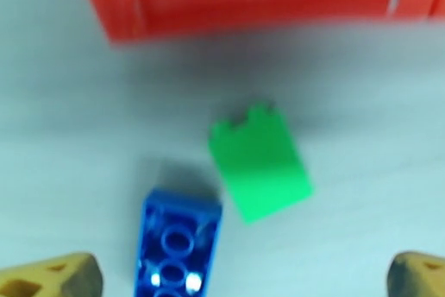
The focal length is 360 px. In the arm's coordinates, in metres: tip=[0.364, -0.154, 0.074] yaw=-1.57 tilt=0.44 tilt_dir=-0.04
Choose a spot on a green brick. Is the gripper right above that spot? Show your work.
Green brick: at (258, 163)
Where the gripper would land: (240, 219)
Offset right in the image ≈ 0.007 m
Offset up in the image ≈ 0.024 m
Image right, in the arm's axes = (cos(yaw), sin(yaw)) = (cos(-1.57), sin(-1.57)) = (0.001, -1.000)
Image up, in the arm's axes = (-sin(yaw), cos(yaw)) = (1.000, 0.001)
Move = offset right * image right + offset up * image up = 0.007 * (0.001, -1.000) + 0.024 * (1.000, 0.001) = (0.024, -0.007) m
Target = tip + move = (0.364, -0.154) + (0.024, -0.007) = (0.388, -0.161) m
Distance to move = sqrt(0.024^2 + (-0.007)^2) = 0.025 m
Lined up (within 0.02 m)? 0.025 >= 0.02, so no
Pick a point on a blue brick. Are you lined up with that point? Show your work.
Blue brick: at (176, 258)
Where the gripper would land: (240, 219)
Offset right in the image ≈ -0.026 m
Offset up in the image ≈ -0.017 m
Image right, in the arm's axes = (cos(yaw), sin(yaw)) = (cos(-1.57), sin(-1.57)) = (0.001, -1.000)
Image up, in the arm's axes = (-sin(yaw), cos(yaw)) = (1.000, 0.001)
Move = offset right * image right + offset up * image up = -0.026 * (0.001, -1.000) + (-0.017) * (1.000, 0.001) = (-0.017, 0.026) m
Target = tip + move = (0.364, -0.154) + (-0.017, 0.026) = (0.347, -0.128) m
Distance to move = sqrt((-0.017)^2 + 0.026^2) = 0.031 m
Lined up (within 0.02 m)? 0.031 >= 0.02, so no
